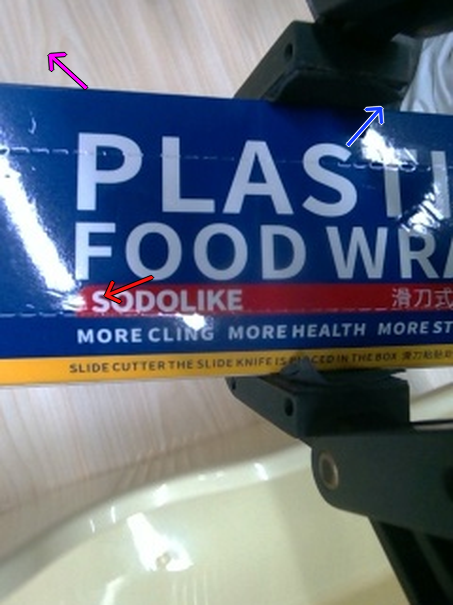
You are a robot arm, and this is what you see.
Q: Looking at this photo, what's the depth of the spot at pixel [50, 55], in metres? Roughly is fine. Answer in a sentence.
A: Relative to the camera, the spot at pixel [50, 55] sits at a depth of 0.35 metres.
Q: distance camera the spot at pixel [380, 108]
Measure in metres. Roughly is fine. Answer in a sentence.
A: By my estimate, the spot at pixel [380, 108] is 0.09 metres from the camera.
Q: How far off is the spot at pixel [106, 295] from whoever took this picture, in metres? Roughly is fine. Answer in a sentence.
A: In camera coordinates, the spot at pixel [106, 295] has a depth of 0.07 metres.
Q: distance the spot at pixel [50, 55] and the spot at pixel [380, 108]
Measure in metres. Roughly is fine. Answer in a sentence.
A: Measured point to point, the spot at pixel [50, 55] and the spot at pixel [380, 108] are 0.36 metres apart.
